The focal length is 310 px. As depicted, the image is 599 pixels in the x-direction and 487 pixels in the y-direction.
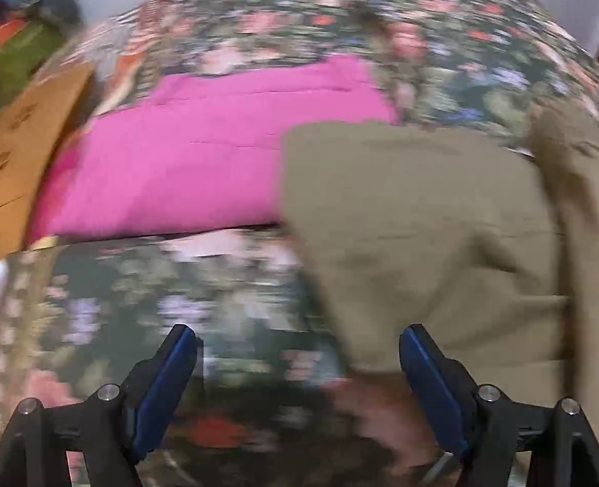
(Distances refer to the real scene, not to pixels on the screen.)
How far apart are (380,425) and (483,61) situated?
286 mm

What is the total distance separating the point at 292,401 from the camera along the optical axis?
0.125 m

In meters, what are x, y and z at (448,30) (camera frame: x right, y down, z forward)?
(0.141, -0.201, 0.219)

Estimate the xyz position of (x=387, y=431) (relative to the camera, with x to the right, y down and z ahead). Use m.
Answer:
(0.037, 0.079, 0.111)

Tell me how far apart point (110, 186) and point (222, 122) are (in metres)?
0.094

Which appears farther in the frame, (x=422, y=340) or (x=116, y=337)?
(x=116, y=337)

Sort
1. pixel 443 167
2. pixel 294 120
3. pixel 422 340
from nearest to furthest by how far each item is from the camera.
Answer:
pixel 422 340 → pixel 443 167 → pixel 294 120

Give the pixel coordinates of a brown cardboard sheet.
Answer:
(6, 184)

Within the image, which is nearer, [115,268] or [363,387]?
[363,387]

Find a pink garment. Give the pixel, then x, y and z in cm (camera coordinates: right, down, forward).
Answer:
(205, 158), at (-6.1, -5.6, 19.3)

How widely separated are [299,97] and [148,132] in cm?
12.0

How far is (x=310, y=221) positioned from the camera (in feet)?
0.426

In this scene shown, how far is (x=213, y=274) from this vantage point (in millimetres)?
153

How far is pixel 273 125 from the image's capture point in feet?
0.676

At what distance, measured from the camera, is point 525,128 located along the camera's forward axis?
18.6 centimetres

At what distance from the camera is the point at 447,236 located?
0.122 m

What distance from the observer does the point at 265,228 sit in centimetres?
18.4

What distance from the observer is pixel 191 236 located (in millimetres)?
177

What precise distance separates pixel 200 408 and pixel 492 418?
0.366 ft
